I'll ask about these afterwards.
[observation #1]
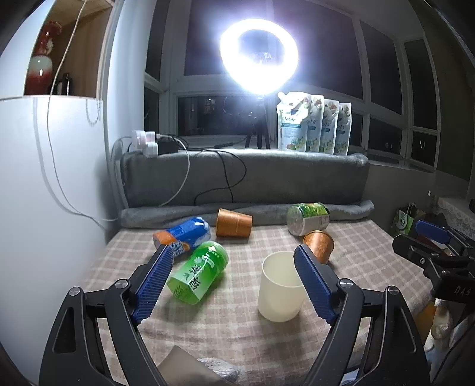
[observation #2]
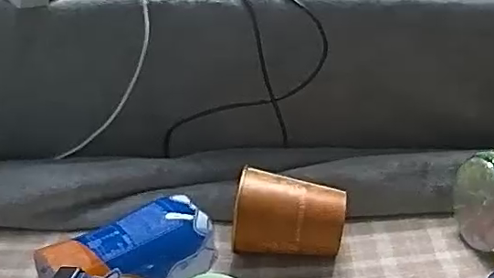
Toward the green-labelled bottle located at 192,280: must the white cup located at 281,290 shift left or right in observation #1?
Left.
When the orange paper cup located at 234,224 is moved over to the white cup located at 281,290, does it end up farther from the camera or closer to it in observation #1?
Closer.
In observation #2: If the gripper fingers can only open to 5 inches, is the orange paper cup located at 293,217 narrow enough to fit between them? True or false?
True.
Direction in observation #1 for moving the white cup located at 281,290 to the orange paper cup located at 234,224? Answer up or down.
Up.
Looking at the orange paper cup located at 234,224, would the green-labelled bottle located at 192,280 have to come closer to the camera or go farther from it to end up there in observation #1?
Farther.
